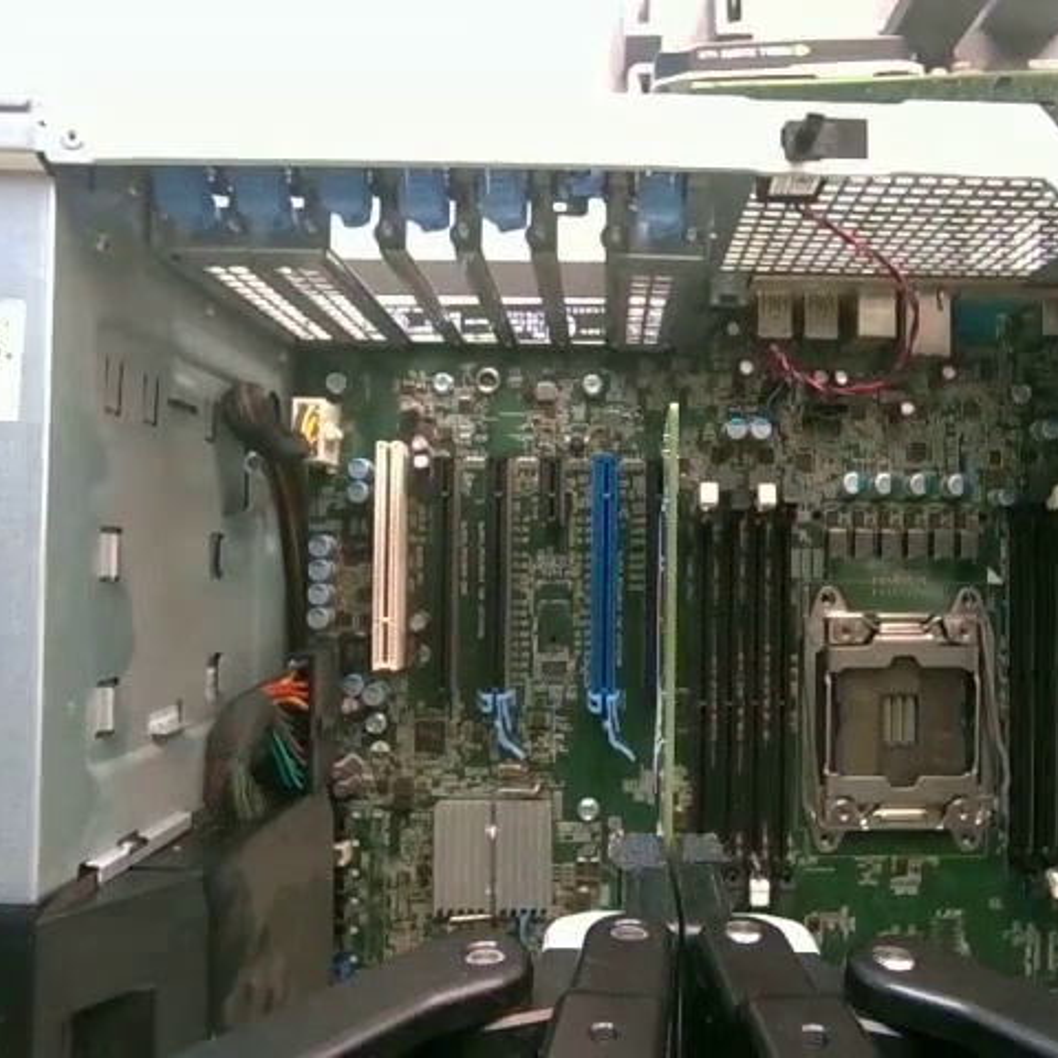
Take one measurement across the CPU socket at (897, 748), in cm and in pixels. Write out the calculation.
True span ≈ 8.3 cm
Endpoints: (896, 829), (901, 615)
Apparent span = √((901 - 896)² + (829 - 615)²) = 214 px
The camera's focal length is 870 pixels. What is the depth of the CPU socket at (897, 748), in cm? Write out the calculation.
Distance from the camera = focal length · true span / apparent span = 870 · 8.3 / 214 = 33.7 cm
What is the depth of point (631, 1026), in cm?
7.8
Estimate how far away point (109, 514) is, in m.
0.217
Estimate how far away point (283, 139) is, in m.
0.189
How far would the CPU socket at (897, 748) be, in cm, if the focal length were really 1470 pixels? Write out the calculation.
Distance from the camera = focal length · true span / apparent span = 1470 · 8.3 / 214 = 57.0 cm
